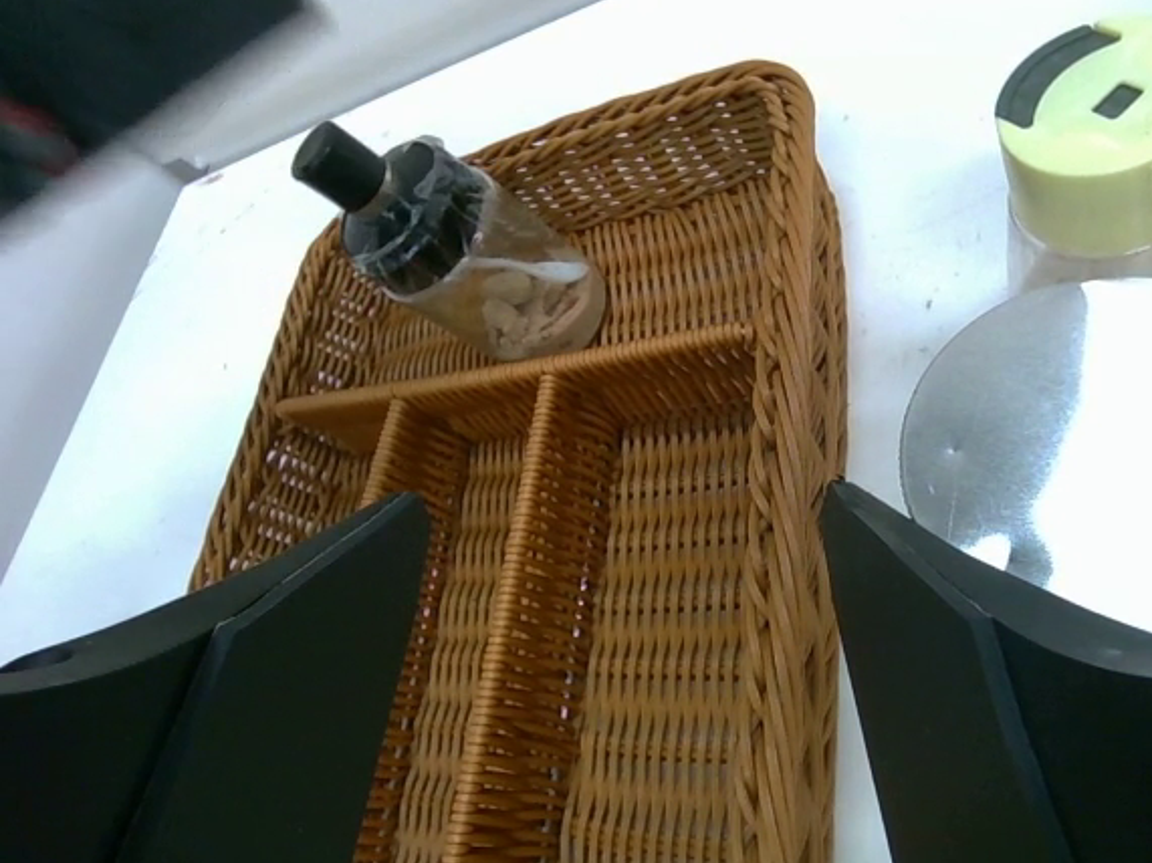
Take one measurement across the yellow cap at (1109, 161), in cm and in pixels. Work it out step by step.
True span ≈ 5.5 cm
Edge pixels: (1109, 21), (1109, 255)
Apparent span = 255 − 21 = 234 px
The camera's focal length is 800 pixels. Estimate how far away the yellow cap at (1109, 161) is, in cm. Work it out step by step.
Depth = focal length × true span ÷ apparent span = 800 × 5.5 ÷ 234 = 18.8 cm
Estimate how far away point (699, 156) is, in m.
0.35
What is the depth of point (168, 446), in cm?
55.3
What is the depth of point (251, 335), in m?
0.56
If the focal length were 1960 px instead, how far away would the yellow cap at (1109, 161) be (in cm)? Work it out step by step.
Depth = focal length × true span ÷ apparent span = 1960 × 5.5 ÷ 234 = 46.1 cm
